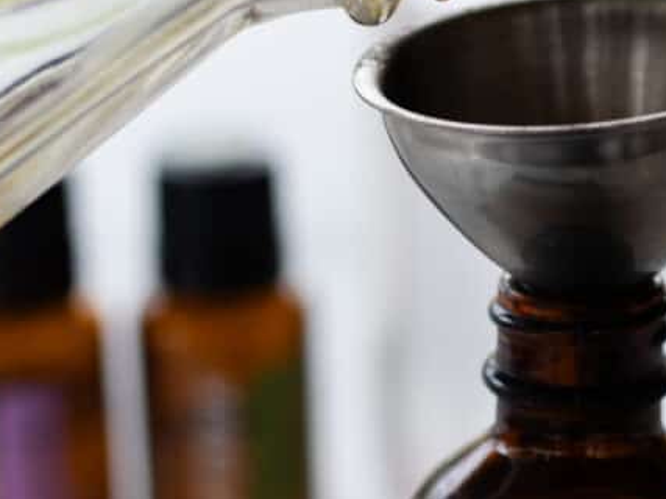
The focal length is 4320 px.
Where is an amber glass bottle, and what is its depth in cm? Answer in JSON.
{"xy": [226, 387], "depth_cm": 70.7}
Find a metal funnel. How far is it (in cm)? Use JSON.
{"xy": [590, 117], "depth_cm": 54.3}
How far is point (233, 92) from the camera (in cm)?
90.4
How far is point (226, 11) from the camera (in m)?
0.547
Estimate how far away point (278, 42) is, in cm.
93.6
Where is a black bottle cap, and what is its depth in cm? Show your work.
Location: (217, 228)
Edge pixels: (209, 166), (226, 290)
Size in pixels = sqrt((226 - 209)^2 + (290 - 166)^2) = 125 px
Real size ≈ 2.1 cm
Distance = focal length * real size / size in pixels = 4320 * 2.1 / 125 = 72.6 cm
